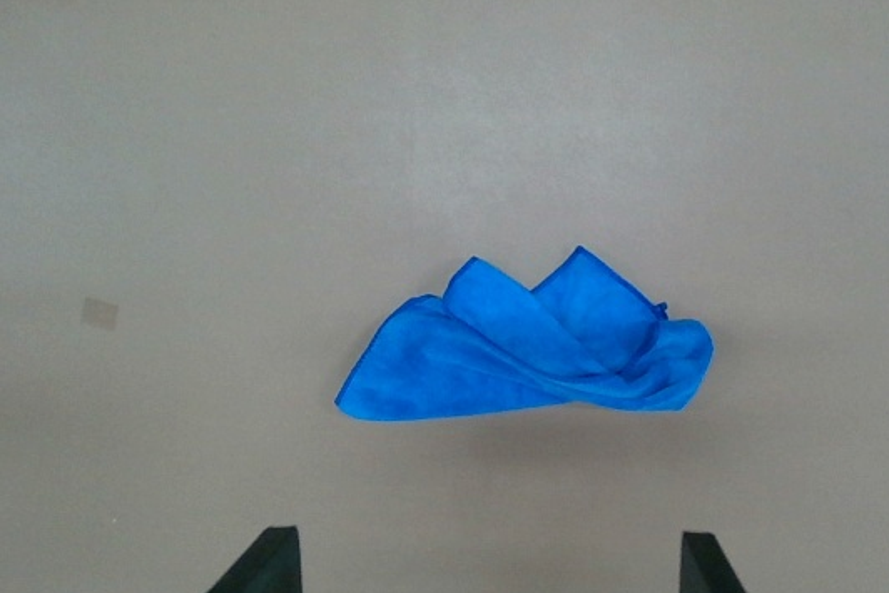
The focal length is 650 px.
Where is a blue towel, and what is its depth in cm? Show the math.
Position in the image: (492, 348)
Opposite edges: (372, 338), (703, 326)
Size in pixels = √((703 - 372)² + (338 - 326)²) = 331 px
Actual size ≈ 28.0 cm
Depth = focal length · actual size / size in pixels = 650 · 28.0 / 331 = 55.0 cm
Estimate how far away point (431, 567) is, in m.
0.595
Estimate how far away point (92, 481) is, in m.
0.588
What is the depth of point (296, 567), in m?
0.152
